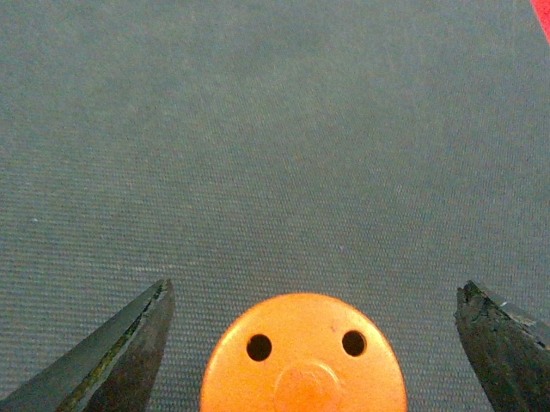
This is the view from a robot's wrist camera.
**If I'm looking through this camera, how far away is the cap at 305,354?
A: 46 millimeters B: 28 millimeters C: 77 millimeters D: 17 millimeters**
C

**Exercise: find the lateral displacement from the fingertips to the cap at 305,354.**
3 millimeters left

